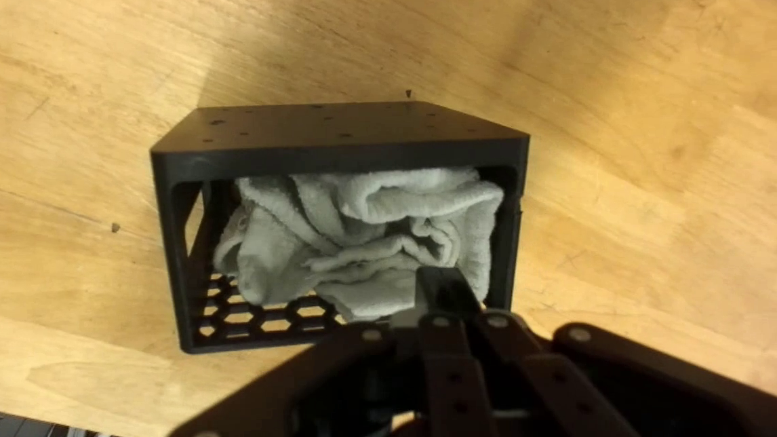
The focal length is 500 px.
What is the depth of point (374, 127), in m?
0.21
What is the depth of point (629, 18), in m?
0.31
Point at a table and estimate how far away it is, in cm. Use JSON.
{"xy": [49, 290], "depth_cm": 30.7}
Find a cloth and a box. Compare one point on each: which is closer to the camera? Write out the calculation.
Cloth: at (359, 239), depth ≈ 20.6 cm
Box: at (335, 159), depth ≈ 16.9 cm
Compare the depths: 16.9 < 20.6
Closer to the camera: box
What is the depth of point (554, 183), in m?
0.34
